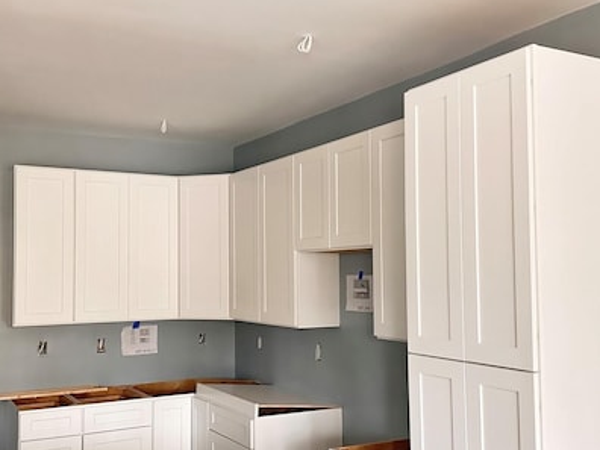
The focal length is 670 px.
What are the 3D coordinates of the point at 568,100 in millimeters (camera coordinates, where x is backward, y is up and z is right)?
(-2337, 415, 897)

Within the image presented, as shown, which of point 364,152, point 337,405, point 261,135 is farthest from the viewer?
point 261,135

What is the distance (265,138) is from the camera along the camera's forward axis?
16.5 feet

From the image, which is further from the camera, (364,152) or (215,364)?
(215,364)

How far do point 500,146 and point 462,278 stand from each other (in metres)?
0.48

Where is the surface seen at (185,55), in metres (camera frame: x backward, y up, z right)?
(-3.19, 0.80, -0.55)

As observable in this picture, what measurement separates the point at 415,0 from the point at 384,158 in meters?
0.82

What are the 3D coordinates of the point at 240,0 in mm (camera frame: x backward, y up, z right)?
(-2582, 853, -230)

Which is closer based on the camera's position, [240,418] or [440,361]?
[440,361]

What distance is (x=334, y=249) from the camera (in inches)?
145

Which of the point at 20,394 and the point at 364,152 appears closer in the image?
the point at 364,152

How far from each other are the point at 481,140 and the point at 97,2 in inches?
59.8

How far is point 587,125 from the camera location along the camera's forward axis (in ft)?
7.76

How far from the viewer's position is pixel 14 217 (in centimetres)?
429

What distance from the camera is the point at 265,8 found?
2.67m

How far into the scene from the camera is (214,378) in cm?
518

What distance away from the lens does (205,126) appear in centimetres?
471

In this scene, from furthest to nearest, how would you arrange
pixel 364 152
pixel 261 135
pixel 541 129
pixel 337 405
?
pixel 261 135, pixel 337 405, pixel 364 152, pixel 541 129

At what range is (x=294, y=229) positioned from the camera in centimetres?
399

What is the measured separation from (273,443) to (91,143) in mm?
2525

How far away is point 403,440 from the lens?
3333 millimetres

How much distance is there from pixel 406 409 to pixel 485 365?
122 centimetres

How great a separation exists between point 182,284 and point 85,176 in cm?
101
